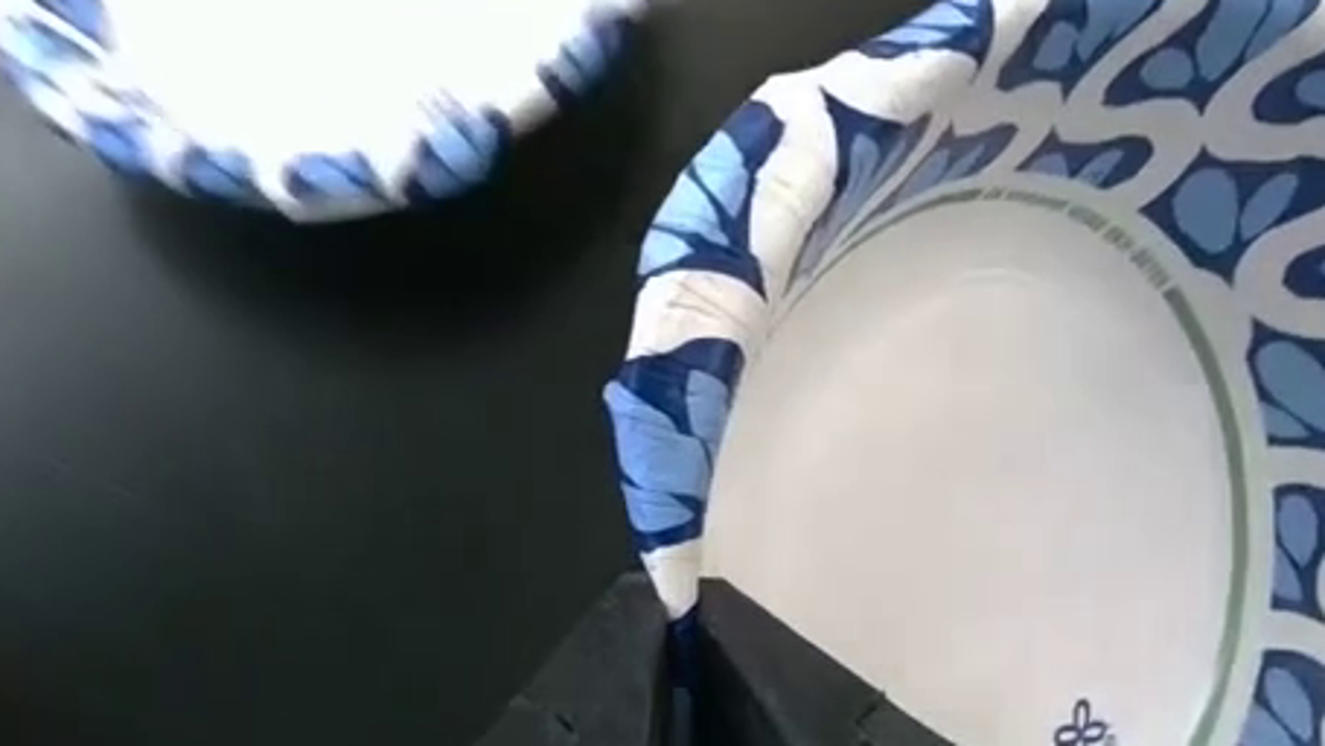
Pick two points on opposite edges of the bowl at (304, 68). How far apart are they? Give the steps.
Real span ≈ 14.3 cm
Edges: (7, 69), (601, 69)
Span in pixels = 601 − 7 = 594 px
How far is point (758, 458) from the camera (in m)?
0.142
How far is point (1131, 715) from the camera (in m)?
0.178
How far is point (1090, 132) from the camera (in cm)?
14.3
